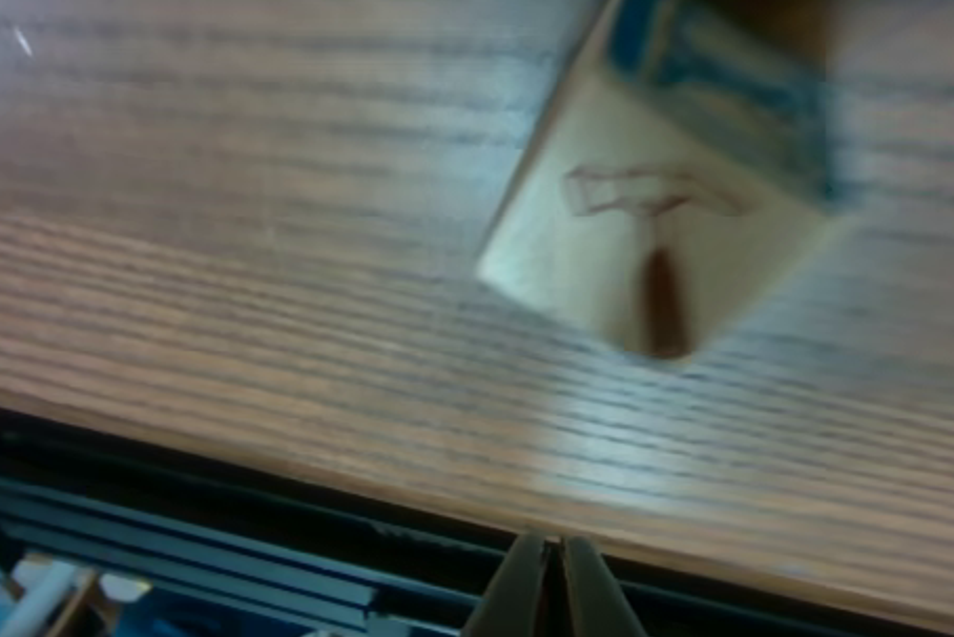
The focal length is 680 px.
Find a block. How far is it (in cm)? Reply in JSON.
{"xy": [671, 207], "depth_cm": 6.8}
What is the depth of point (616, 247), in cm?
7.3
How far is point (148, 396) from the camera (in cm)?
17.8
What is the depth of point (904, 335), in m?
0.111
